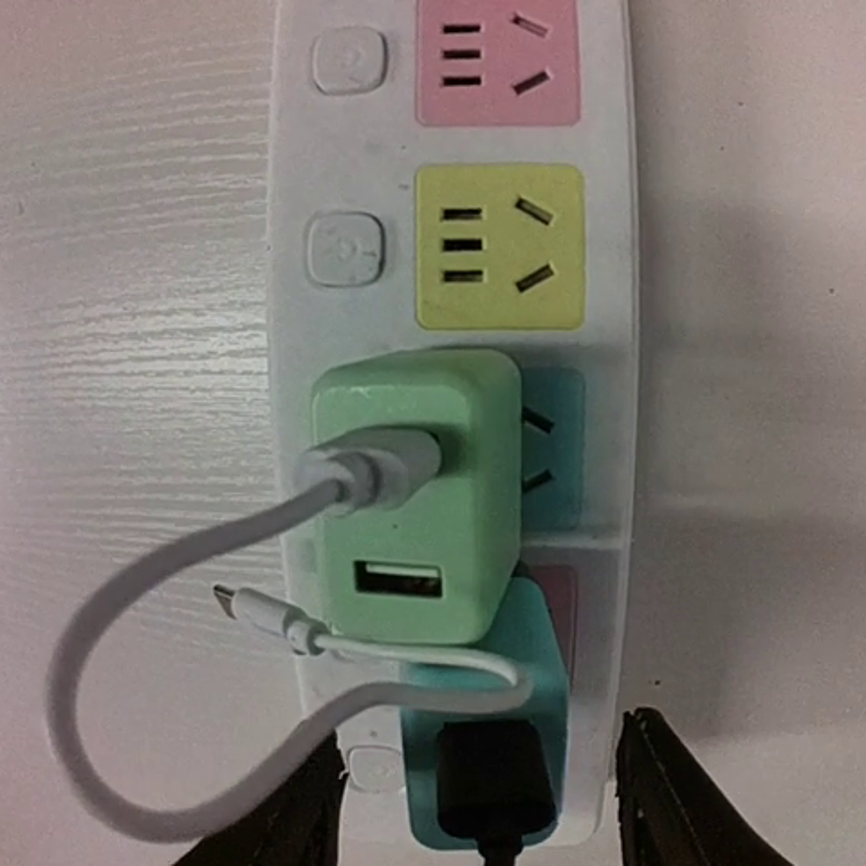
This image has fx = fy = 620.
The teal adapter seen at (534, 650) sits 0.9 inches from the gripper's fingertips.
